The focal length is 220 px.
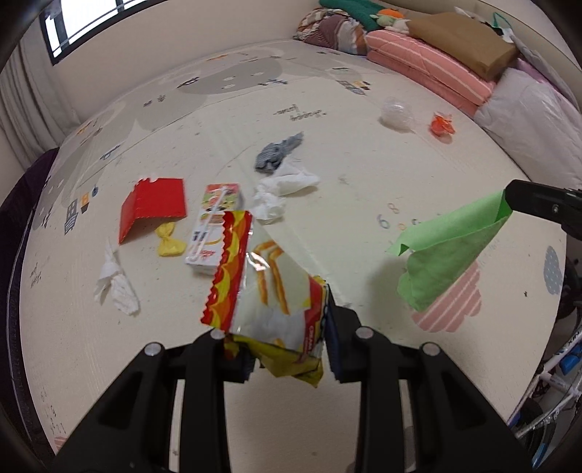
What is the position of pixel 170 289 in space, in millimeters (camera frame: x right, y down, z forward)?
(-165, 72, 263)

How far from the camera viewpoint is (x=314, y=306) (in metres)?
0.083

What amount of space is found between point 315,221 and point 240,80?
604mm

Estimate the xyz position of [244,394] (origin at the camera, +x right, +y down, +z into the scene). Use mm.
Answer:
(-53, 177, 200)

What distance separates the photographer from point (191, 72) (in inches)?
29.26

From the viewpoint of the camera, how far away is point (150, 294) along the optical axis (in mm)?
259

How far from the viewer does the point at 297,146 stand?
391 mm

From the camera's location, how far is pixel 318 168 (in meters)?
0.363

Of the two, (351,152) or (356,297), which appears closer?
(356,297)

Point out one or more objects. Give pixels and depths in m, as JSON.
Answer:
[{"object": "crinkled red-and-yellow snack wrapper", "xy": [262, 291], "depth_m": 0.070}, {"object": "green paper sheet", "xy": [447, 247], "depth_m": 0.122}, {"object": "crumpled white tissue", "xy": [284, 189], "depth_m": 0.320}]

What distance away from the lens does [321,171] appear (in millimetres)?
359

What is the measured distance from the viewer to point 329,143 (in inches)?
15.58

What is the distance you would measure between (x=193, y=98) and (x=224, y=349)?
28.07 inches

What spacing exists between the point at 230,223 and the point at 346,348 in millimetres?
64

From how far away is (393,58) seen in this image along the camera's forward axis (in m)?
0.641

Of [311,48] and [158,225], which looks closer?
[158,225]

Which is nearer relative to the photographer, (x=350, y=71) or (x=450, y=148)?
(x=450, y=148)

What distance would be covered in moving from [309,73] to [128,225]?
2.202ft
